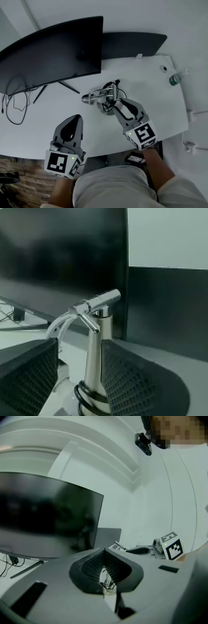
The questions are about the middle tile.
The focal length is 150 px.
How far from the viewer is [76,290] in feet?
1.06

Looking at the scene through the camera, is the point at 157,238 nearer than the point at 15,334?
Yes

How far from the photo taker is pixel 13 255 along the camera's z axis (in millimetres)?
395

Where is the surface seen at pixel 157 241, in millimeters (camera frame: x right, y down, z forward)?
(163, -197, 401)

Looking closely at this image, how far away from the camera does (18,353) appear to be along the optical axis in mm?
76

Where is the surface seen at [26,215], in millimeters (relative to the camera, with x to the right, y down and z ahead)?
(-212, -256, 314)

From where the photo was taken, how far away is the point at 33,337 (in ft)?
1.71

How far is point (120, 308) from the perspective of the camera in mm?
290

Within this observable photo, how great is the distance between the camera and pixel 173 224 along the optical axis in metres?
0.36

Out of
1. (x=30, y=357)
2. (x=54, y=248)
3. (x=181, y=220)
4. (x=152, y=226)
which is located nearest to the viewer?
(x=30, y=357)

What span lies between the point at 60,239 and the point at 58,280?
0.326 feet

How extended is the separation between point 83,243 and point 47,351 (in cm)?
23.9

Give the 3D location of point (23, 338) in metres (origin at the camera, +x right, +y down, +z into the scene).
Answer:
(-0.283, 0.108, 0.508)

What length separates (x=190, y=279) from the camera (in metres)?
0.34

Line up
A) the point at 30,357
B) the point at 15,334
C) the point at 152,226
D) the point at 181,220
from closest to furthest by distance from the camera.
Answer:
the point at 30,357, the point at 181,220, the point at 152,226, the point at 15,334

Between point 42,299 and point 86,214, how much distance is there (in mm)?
259

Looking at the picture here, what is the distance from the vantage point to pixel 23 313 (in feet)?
2.02

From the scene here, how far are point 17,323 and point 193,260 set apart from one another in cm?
67.7

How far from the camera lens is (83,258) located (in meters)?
0.29

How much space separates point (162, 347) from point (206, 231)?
336mm

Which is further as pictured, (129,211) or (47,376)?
(129,211)

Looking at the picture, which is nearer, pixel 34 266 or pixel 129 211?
pixel 34 266

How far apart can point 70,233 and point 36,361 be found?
0.27 meters
